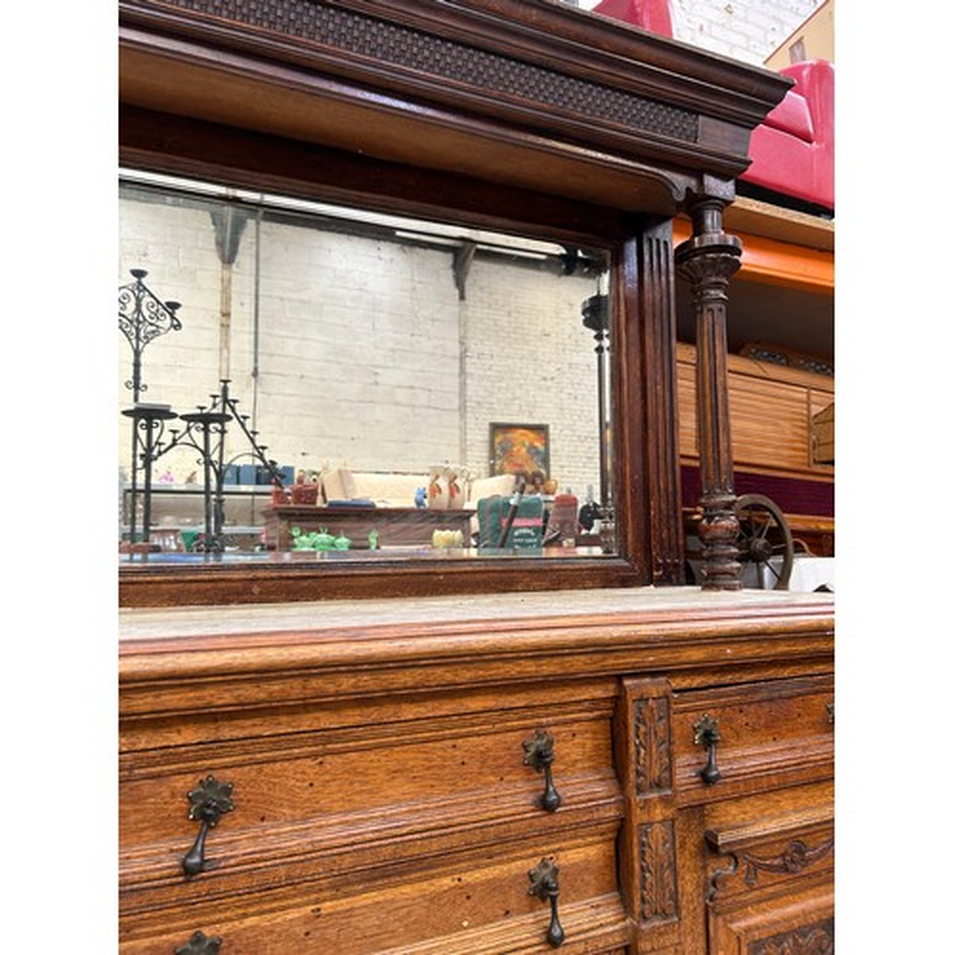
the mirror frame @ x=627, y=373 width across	110.0 cm
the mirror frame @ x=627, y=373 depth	157.9 cm
